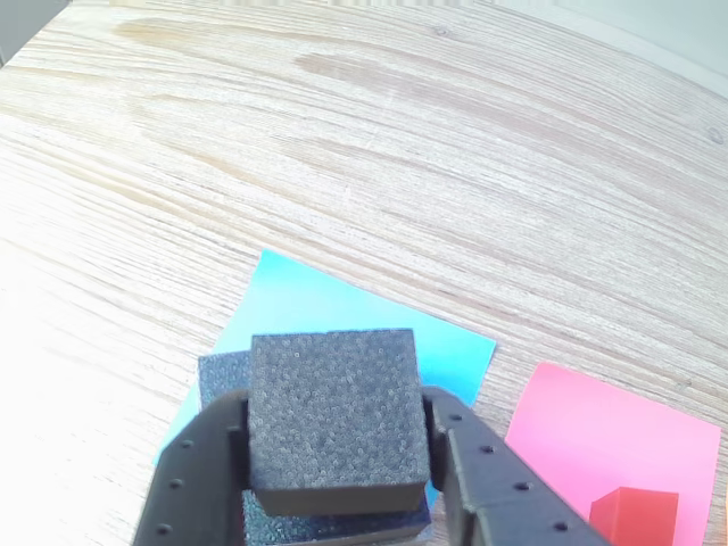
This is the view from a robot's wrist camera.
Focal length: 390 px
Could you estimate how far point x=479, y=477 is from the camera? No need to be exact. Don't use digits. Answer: three inches
